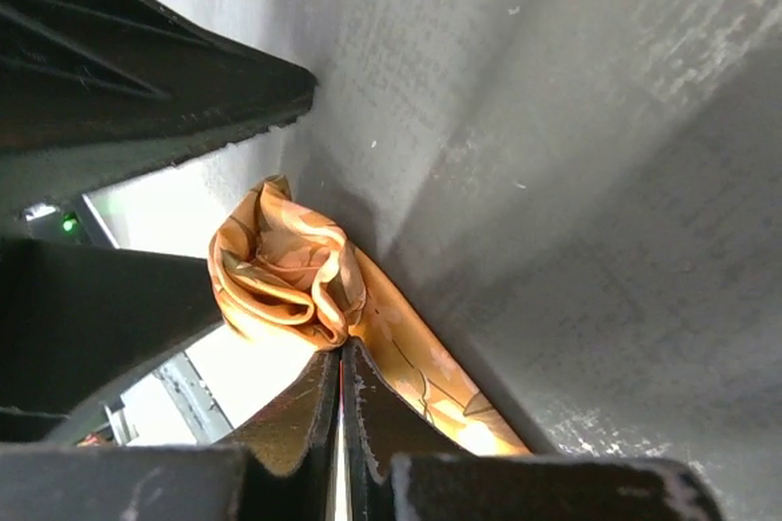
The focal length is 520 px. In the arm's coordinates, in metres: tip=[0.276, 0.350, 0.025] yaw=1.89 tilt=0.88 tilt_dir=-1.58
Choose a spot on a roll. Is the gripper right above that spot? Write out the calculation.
Roll: at (282, 271)
Spot straight below the gripper: (371, 328)
Gap right in the picture ≈ -0.012 m
Gap up in the picture ≈ 0.024 m
Picture right, in the arm's axes = (cos(yaw), sin(yaw)) = (cos(1.89), sin(1.89)) = (-0.314, 0.949)
Picture up, in the arm's axes = (-sin(yaw), cos(yaw)) = (-0.949, -0.314)
Move = gap right × picture right + gap up × picture up = -0.012 × (-0.314, 0.949) + 0.024 × (-0.949, -0.314) = (-0.019, -0.019) m
Target = tip + move = (0.276, 0.350) + (-0.019, -0.019) = (0.257, 0.331) m
Length of the move = √((-0.019)² + (-0.019)²) = 0.027 m
Lined up (within 0.02 m)? 0.027 ≥ 0.02, so no
